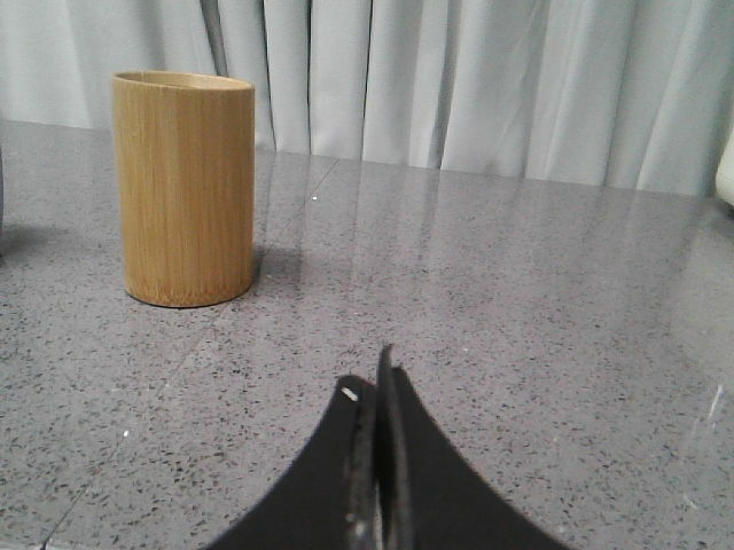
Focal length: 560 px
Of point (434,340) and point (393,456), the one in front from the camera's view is point (393,456).
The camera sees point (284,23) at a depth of 711 mm.
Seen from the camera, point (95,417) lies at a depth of 249 mm.
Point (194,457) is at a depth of 232 mm.
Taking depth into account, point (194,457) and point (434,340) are 155 mm apart.
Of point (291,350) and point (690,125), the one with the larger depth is point (690,125).
